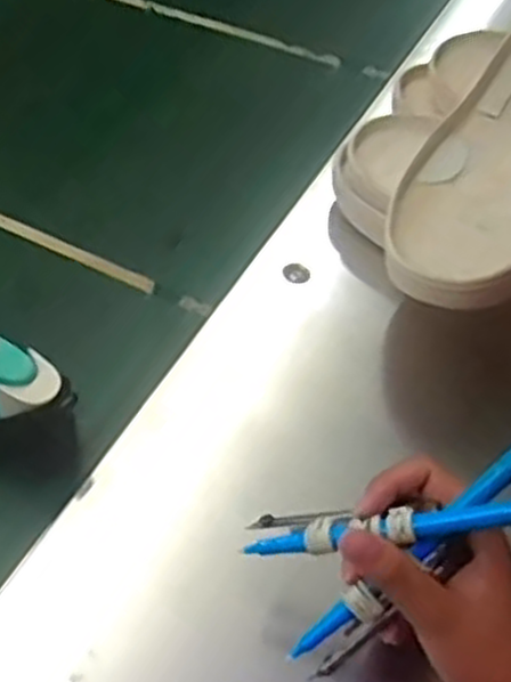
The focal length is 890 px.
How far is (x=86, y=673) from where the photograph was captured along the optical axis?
0.430 metres

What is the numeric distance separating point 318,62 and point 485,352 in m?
0.330

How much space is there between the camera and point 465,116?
1.947 ft

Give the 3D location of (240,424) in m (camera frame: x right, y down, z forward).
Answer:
(-0.010, 0.050, 0.530)

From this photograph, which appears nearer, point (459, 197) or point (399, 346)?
point (459, 197)

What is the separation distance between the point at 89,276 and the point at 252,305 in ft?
0.414

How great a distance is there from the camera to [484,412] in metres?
0.625

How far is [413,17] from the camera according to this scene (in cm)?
106.9

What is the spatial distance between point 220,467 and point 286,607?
0.088 metres

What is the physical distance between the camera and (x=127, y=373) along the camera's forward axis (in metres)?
0.590

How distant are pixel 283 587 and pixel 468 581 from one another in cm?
13.8

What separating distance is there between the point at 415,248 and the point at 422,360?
133 mm

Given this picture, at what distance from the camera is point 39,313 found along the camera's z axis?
62.0 cm

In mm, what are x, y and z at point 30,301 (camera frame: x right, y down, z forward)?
(-163, -28, 626)

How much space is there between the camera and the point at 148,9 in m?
0.841

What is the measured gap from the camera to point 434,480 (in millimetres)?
420

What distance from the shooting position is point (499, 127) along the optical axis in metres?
0.587

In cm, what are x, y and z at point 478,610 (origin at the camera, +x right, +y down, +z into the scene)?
(9.5, 11.6, 39.5)

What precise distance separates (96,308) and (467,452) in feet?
0.908

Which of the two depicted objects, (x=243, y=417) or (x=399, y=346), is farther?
(x=399, y=346)
